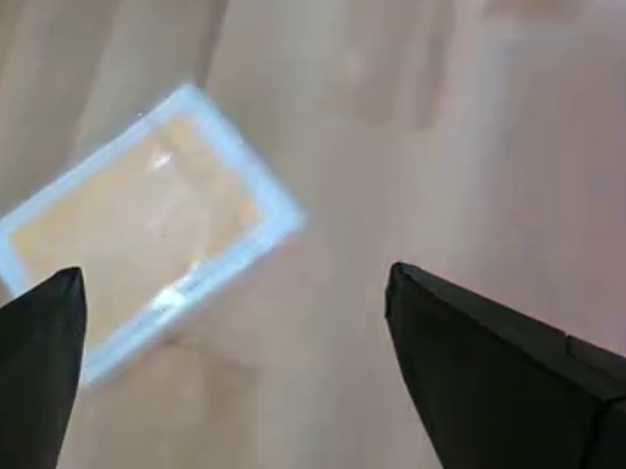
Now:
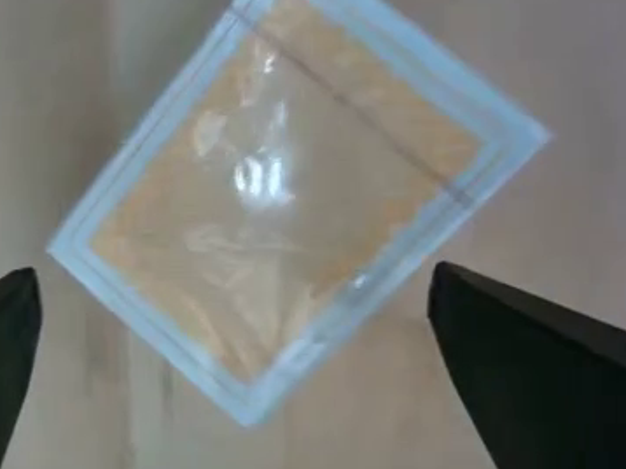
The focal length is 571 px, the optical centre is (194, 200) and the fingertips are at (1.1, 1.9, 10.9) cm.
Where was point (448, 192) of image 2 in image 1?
[246, 239]
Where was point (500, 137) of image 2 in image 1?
[280, 212]
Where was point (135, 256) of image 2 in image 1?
[38, 249]
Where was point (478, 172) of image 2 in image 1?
[265, 229]
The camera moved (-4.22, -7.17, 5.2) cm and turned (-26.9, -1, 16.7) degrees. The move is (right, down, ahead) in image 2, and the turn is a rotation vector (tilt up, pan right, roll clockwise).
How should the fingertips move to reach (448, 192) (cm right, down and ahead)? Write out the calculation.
Match in image 1: (246, 239)
Lens distortion: small
Without the rotation = (246, 239) rotated by (26.9, 1, -16.7) degrees = (229, -59)
Shift in y = -59 - 192 = -251 px
Pixels from centre = -59 - 200 = -259 px
Depth = (focal length × move down - pixels from centre × move ahead) / shift = (571 × (-7.17) - (-259) × 5.2) / (-251) = (-4094.07 - (-1346.8)) / (-251) = -2747.27 / (-251) = 10.9 cm
Right of the camera = (x - centre x) × depth / focal length = (448 - 194) × 10.9 / 571 = 4.8 cm
Down from the camera = (y - centre y) × depth / focal length = (192 - 200) × 10.9 / 571 = -0.2 cm
Offset = (right, down, depth) - fingertips = (4.8, -0.2, 10.9) - (1.1, 1.9, 10.9) = (3.7, -2.1, 0.0) cm
Between the fingers? no
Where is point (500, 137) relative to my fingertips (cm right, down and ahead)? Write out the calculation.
Match in image 1: (280, 212)
Lens distortion: small
Without the rotation = (280, 212) rotated by (26.9, 1, -16.7) degrees = (258, -103)
Shift in x = 258 - 500 = -242 px
Pixels from centre = 258 - 194 = 64 px
Depth = (focal length × move right - pixels from centre × move ahead) / shift = (571 × (-4.22) - 64 × 5.2) / (-242) = (-2409.62 - 332.8) / (-242) = -2742.42 / (-242) = 11.3 cm
Right of the camera = (x - centre x) × depth / focal length = (500 - 194) × 11.3 / 571 = 6.1 cm
Down from the camera = (y - centre y) × depth / focal length = (137 - 200) × 11.3 / 571 = -1.2 cm
Offset = (right, down, depth) - fingertips = (6.1, -1.2, 11.3) - (1.1, 1.9, 10.9) = (5.0, -3.1, 0.4) cm
Between the fingers? no
